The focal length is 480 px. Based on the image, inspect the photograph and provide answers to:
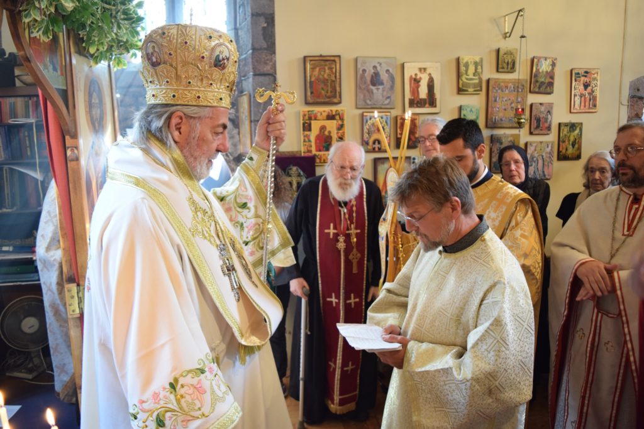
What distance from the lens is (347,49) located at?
15.6 feet

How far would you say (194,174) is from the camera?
5.85ft

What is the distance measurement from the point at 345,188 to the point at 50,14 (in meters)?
2.10

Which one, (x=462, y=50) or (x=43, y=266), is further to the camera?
(x=462, y=50)

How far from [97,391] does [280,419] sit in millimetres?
730

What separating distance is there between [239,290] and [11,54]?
159 inches

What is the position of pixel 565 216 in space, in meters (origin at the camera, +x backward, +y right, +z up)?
(-4.46, 2.27, -0.02)

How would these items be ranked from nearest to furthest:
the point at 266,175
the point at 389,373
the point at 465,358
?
1. the point at 465,358
2. the point at 266,175
3. the point at 389,373

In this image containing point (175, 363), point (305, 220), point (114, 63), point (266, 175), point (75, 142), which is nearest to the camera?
point (175, 363)

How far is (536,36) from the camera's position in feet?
17.1

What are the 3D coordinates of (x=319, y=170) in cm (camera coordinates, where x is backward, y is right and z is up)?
(-484, -3, 45)

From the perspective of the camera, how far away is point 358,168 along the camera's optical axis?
3.56 meters

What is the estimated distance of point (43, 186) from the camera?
15.4ft

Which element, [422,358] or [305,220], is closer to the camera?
[422,358]

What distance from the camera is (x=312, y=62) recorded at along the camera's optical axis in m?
4.66

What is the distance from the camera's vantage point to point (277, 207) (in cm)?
416

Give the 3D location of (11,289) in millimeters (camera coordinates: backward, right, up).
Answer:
(-4449, -2892, -703)

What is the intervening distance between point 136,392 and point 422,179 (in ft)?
3.65

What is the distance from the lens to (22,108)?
4516 mm

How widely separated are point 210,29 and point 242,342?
3.87 ft

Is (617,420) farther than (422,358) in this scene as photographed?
Yes

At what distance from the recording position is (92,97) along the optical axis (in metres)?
3.01

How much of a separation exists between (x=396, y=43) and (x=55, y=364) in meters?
4.28
